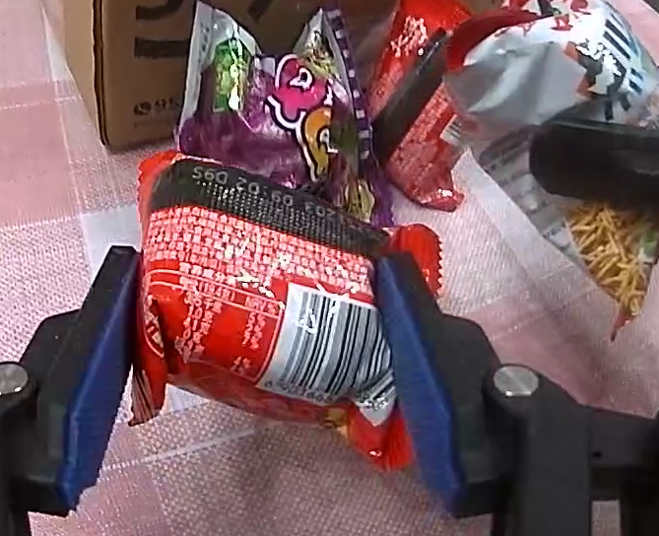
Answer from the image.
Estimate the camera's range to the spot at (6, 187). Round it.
Depth: 26 centimeters.
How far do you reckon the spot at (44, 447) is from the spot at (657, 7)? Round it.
Close to 138 centimeters.
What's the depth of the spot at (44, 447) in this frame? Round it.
Approximately 7 centimeters.
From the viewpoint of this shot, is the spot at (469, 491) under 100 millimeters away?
Yes.
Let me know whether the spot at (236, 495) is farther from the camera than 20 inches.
No.
